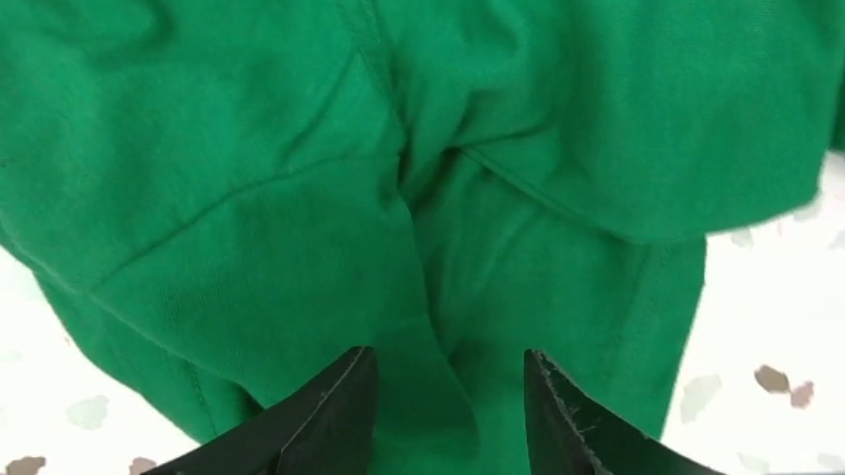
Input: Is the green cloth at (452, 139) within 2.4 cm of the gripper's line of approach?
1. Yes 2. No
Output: 2
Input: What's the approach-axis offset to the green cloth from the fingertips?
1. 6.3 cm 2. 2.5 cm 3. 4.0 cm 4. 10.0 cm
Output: 3
